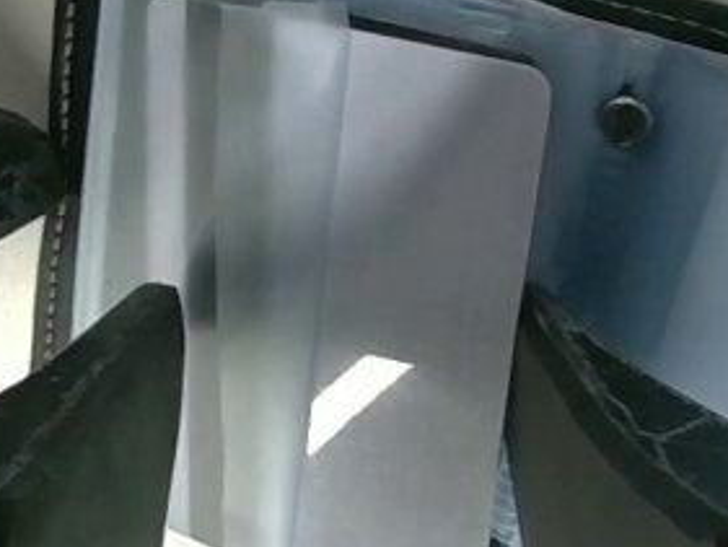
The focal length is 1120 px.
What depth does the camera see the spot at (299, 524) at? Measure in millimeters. About 165 mm
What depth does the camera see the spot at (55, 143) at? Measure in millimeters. About 165 mm
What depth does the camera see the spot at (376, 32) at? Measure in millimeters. About 133 mm
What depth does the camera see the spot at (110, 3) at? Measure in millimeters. About 146 mm
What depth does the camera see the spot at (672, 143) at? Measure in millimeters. About 133 mm
